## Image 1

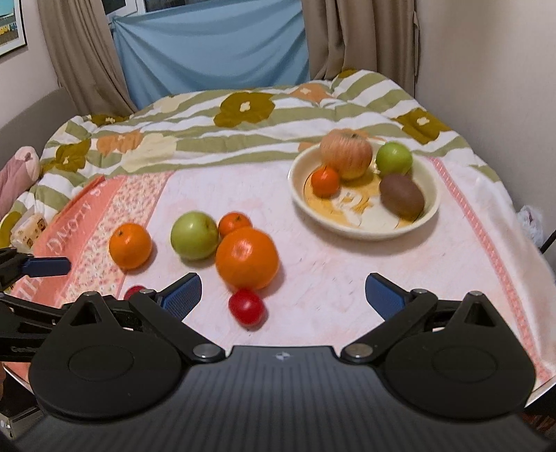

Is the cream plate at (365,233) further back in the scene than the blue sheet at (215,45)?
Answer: no
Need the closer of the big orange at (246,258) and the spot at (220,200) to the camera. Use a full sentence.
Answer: Between the big orange at (246,258) and the spot at (220,200), the one that comes first in depth is the big orange at (246,258).
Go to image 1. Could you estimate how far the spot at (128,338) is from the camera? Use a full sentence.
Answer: The range from the camera to the spot at (128,338) is 5.4 centimetres.
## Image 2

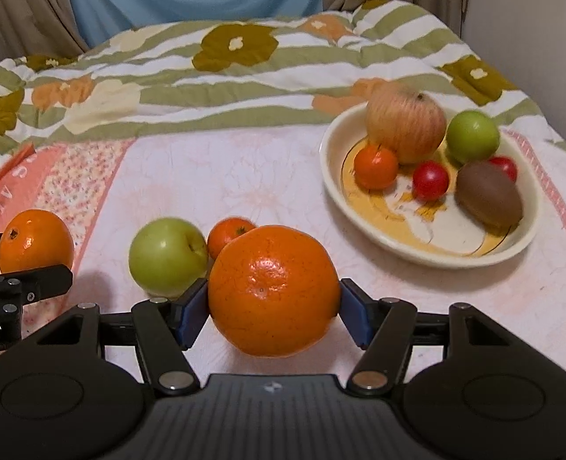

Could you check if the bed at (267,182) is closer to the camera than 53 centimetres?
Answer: yes
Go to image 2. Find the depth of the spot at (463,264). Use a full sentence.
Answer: The estimated depth of the spot at (463,264) from the camera is 18.5 centimetres.
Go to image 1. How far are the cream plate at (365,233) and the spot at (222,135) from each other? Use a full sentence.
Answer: distance from the cream plate at (365,233) to the spot at (222,135) is roughly 73.8 centimetres
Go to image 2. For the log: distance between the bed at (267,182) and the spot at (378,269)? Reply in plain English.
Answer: Straight-line distance, the bed at (267,182) to the spot at (378,269): 12.3 centimetres.
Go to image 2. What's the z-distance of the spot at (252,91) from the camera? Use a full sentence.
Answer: The depth of the spot at (252,91) is 71.0 centimetres.
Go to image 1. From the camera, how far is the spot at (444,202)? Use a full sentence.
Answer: The distance between the lens and the spot at (444,202) is 31.0 centimetres.
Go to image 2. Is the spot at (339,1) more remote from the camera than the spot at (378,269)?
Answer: yes
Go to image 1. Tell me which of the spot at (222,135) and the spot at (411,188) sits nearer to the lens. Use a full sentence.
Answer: Comparing the spot at (222,135) and the spot at (411,188), the smaller distance from the camera belongs to the spot at (411,188).
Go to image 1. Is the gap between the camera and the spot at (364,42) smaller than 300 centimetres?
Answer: yes
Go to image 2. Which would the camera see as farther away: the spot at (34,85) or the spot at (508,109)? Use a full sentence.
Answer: Looking at the spot at (34,85) and the spot at (508,109), the one further back is the spot at (34,85).
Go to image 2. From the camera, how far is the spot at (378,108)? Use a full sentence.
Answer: The depth of the spot at (378,108) is 25.0 centimetres.
